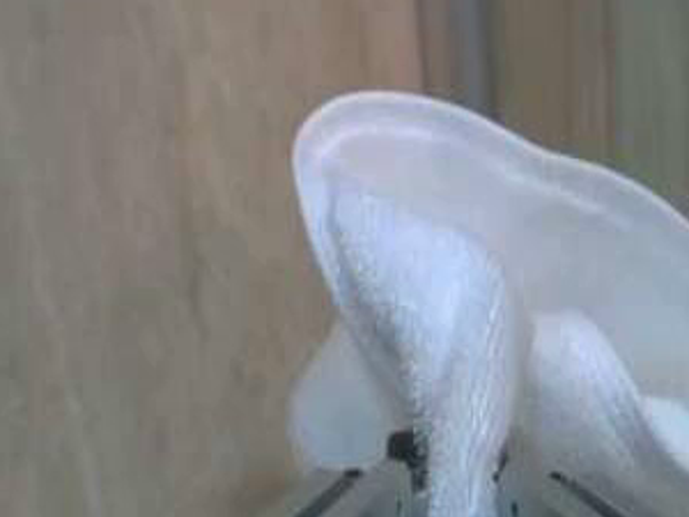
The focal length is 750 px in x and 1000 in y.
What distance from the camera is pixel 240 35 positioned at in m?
0.33

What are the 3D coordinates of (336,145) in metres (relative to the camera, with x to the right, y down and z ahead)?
(-0.001, -0.025, 0.222)

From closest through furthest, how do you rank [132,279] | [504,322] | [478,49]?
[504,322] < [132,279] < [478,49]

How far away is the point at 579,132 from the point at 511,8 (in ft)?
0.26

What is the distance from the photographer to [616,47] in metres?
0.47

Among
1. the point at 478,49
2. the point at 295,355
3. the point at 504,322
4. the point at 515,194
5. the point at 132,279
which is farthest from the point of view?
the point at 478,49

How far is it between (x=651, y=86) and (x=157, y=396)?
357 mm

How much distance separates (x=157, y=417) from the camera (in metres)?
0.30

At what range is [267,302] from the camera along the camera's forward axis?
36.4 cm

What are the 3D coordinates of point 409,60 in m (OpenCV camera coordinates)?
(0.045, -0.095, 0.479)

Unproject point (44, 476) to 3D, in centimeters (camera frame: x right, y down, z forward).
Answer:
(-9.7, 5.4, 26.1)

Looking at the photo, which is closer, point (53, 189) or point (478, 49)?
point (53, 189)

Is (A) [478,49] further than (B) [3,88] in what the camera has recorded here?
Yes

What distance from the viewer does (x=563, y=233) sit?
0.23 metres

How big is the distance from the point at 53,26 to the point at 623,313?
0.635ft

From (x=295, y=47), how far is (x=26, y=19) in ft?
0.49

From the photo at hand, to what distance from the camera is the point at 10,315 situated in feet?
0.80

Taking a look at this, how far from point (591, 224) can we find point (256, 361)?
182 millimetres

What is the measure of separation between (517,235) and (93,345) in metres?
0.15

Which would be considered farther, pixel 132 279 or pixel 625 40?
pixel 625 40

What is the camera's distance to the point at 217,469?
0.34 m

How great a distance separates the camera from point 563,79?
488mm

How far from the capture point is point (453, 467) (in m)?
0.16
